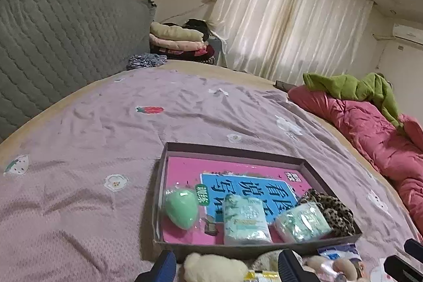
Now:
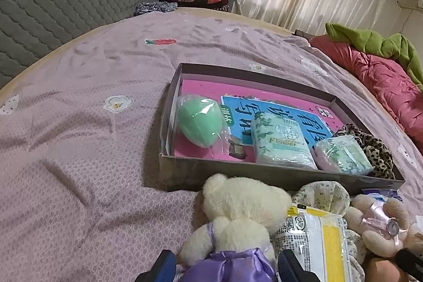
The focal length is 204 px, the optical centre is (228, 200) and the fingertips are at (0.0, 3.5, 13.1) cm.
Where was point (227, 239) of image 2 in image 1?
out of view
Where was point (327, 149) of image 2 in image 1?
[286, 221]
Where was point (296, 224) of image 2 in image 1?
out of view
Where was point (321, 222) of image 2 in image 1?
out of view
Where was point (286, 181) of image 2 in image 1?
[246, 251]
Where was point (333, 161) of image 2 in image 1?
[289, 232]
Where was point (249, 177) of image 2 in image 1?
[216, 254]
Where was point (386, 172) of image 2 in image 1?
[345, 228]
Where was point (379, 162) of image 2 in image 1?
[338, 221]
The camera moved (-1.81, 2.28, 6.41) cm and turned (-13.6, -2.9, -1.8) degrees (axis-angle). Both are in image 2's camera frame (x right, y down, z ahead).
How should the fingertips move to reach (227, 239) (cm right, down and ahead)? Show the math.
Match in image 1: out of view, so can't triangulate
Depth by eye ~ 11.6 cm
Right of the camera = (x - centre x) * depth / focal length = (227 - 228) * 11.6 / 204 = -0.1 cm
Down from the camera = (y - centre y) * depth / focal length = (239 - 200) * 11.6 / 204 = 2.2 cm
From the fingertips = (right, down, depth) - fingertips = (-0.1, 2.2, 11.6) - (0.0, 3.5, 13.1) = (-0.1, -1.3, -1.5) cm
If I closed now, would that point be between the fingertips? maybe
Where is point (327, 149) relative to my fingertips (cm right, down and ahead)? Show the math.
Match in image 1: (286, 221)
Lens distortion: too large to triangulate
Depth by eye ~ 19.6 cm
Right of the camera ~ 10.7 cm
Down from the camera ~ -5.6 cm
From the fingertips = (right, down, depth) - fingertips = (10.7, -5.6, 19.6) - (0.0, 3.5, 13.1) = (10.7, -9.1, 6.5) cm
If I closed now, would that point be between the fingertips? no
